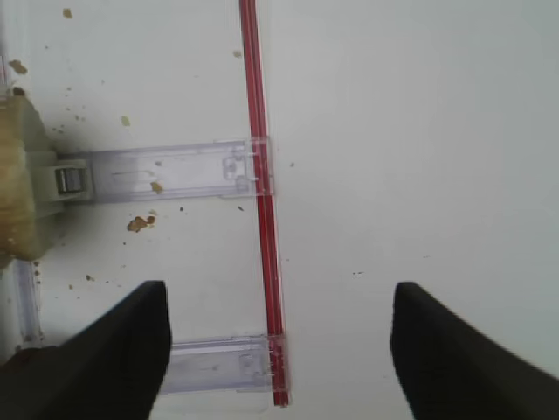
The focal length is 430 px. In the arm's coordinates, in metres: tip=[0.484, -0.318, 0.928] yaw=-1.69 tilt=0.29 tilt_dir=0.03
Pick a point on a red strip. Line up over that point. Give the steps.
Red strip: at (260, 175)
Going straight down, the gripper lands at: (290, 224)
Offset right in the picture ≈ -0.020 m
Offset up in the picture ≈ 0.033 m
Picture right, in the arm's axes = (cos(yaw), sin(yaw)) = (cos(-1.69), sin(-1.69)) = (-0.119, -0.993)
Picture up, in the arm's axes = (-sin(yaw), cos(yaw)) = (0.993, -0.119)
Move = offset right × picture right + offset up × picture up = -0.020 × (-0.119, -0.993) + 0.033 × (0.993, -0.119) = (0.035, 0.016) m
New position = tip + move = (0.484, -0.318) + (0.035, 0.016) = (0.519, -0.302) m
Distance to move = √(0.035² + 0.016²) = 0.038 m
Lined up already (within 0.02 m)? 0.038 ≥ 0.02, so no
